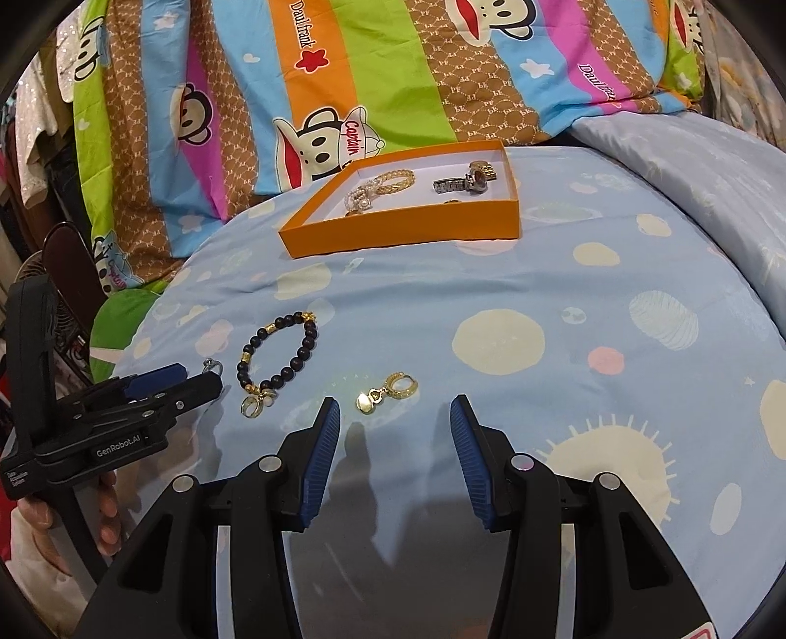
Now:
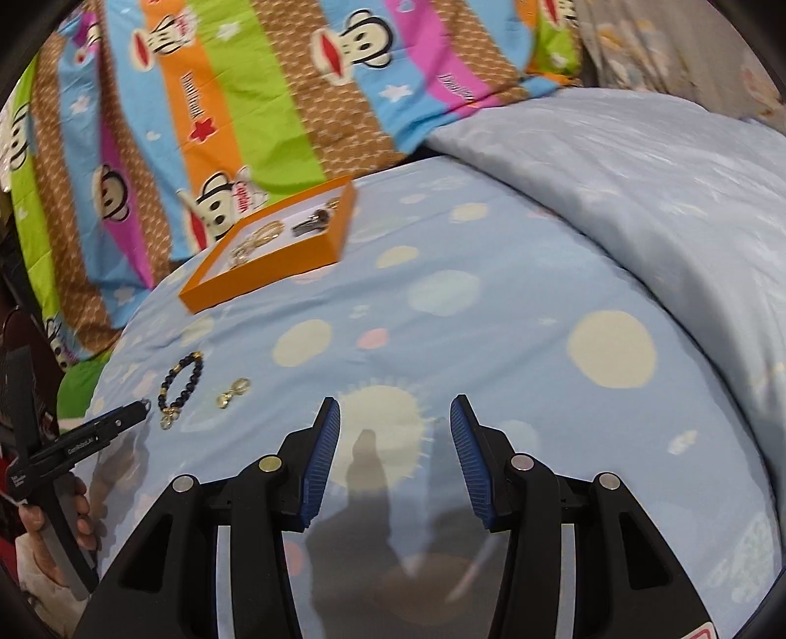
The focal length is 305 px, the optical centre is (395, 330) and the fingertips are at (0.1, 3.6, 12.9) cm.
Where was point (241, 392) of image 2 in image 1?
[400, 395]
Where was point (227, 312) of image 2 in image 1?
[355, 267]
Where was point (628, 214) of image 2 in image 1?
out of view
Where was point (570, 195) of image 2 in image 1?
[754, 248]
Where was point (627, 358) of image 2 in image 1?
out of view
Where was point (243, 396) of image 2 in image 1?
[404, 402]
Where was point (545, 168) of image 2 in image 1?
[723, 206]
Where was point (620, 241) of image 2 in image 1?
out of view
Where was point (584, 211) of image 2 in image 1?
[767, 270]
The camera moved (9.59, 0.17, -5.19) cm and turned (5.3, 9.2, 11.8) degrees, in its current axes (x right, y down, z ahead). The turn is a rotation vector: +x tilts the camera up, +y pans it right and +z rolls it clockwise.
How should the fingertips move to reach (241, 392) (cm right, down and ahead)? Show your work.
Match in image 1: (400, 395)
Lens distortion: too large to triangulate
Estimated depth ≈ 19.2 cm
Right of the camera ≈ -10.8 cm
Down from the camera ≈ 4.3 cm
From the fingertips = (right, down, depth) − fingertips = (-10.8, 4.3, 19.2) − (0.1, 3.6, 12.9) = (-10.9, 0.7, 6.3) cm
If I closed now, would that point be between the fingertips? no
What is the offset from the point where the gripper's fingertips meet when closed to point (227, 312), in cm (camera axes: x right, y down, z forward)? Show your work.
Match in image 1: (355, 267)
Lens distortion: too large to triangulate
Estimated depth ≈ 27.3 cm
Right of the camera ≈ -16.8 cm
Down from the camera ≈ -1.8 cm
From the fingertips = (right, down, depth) − fingertips = (-16.8, -1.8, 27.3) − (0.1, 3.6, 12.9) = (-16.9, -5.4, 14.4) cm
If I closed now, would that point be between the fingertips? no
